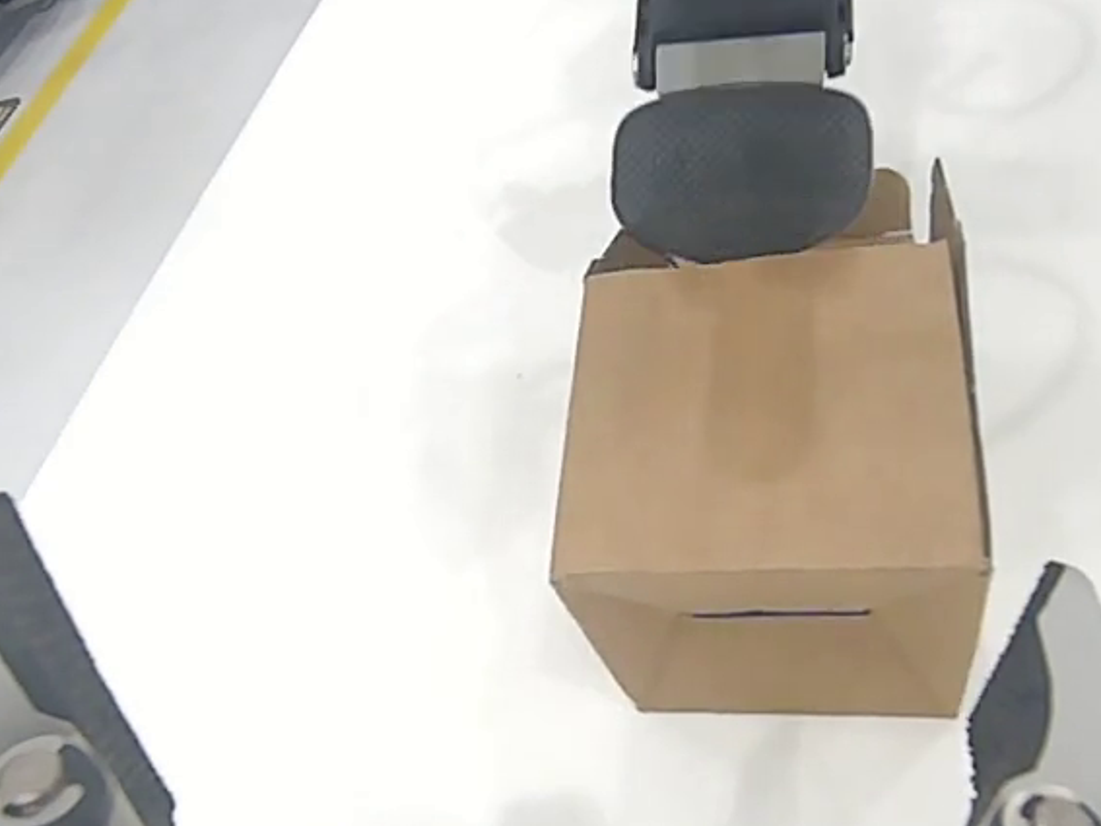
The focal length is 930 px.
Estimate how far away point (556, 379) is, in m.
0.313
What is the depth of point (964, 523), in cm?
16.4
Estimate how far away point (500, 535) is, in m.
0.288
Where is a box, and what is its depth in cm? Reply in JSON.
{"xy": [777, 479], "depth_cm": 17.8}
